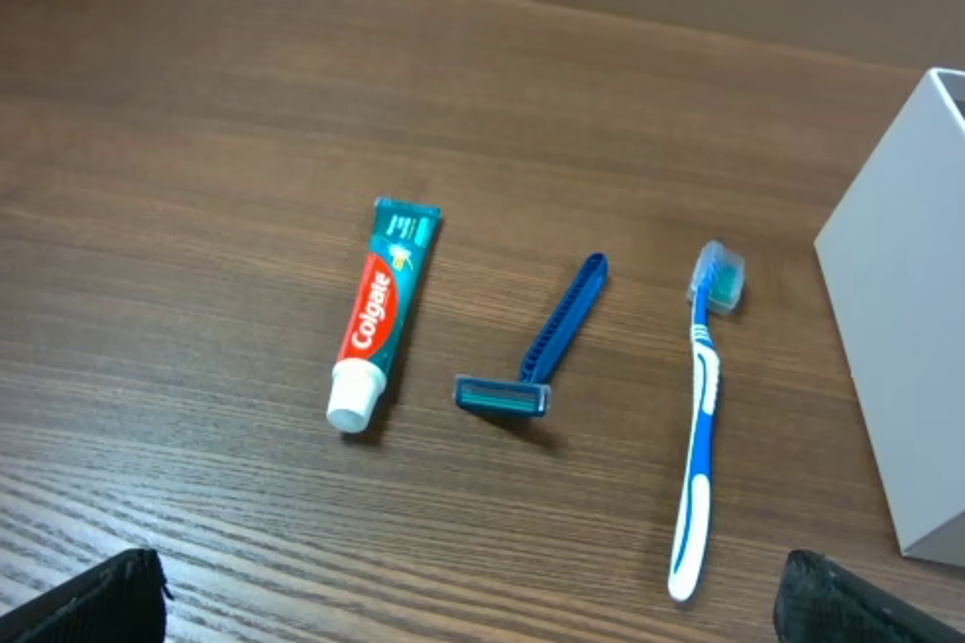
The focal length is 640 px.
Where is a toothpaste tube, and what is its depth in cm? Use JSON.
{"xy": [405, 223], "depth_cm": 31.9}
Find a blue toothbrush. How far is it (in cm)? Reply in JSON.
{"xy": [716, 288], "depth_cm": 31.2}
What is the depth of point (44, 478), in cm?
23.0
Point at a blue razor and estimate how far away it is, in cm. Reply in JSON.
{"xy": [519, 400], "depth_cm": 25.6}
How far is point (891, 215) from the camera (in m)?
0.285
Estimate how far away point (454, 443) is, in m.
0.255
